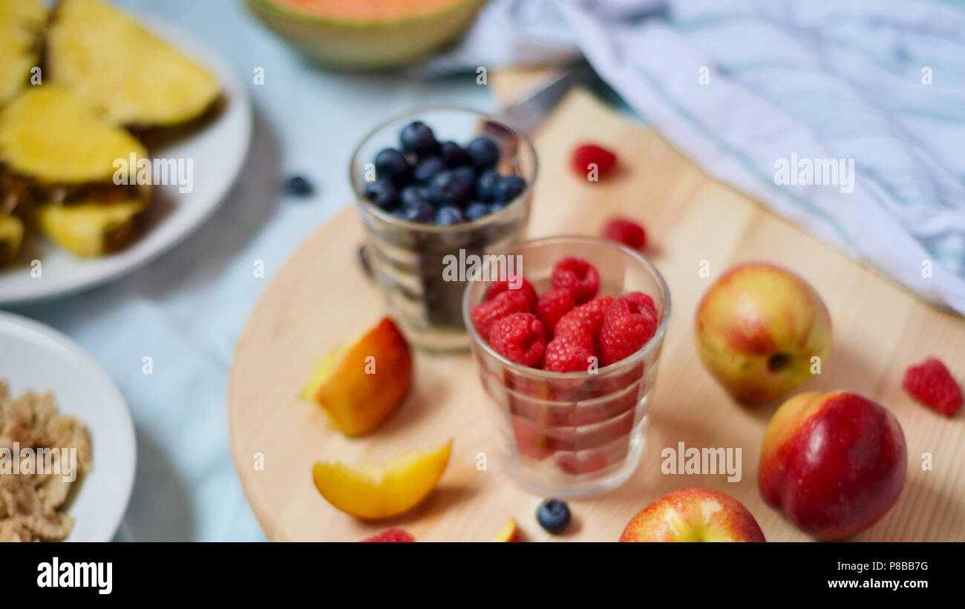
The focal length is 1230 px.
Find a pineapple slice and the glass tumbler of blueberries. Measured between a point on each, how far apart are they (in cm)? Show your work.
Pineapple slice: pixel (90, 225), depth ~ 57.9 cm
Glass tumbler of blueberries: pixel (438, 212), depth ~ 52.7 cm
Difference in the image plane ~ 16.6 cm
Depth difference = 57.9 - 52.7 = 5.2 cm
Distance = sqrt(difference in the image plane**2 + depth difference**2) = sqrt(16.6**2 + 5.2**2) = 17.4 cm
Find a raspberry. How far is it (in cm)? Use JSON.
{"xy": [626, 328], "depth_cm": 44.8}
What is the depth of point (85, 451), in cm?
50.4
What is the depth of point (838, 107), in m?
0.599
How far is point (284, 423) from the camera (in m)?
0.522
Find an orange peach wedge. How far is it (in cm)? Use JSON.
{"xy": [381, 482], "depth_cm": 47.7}
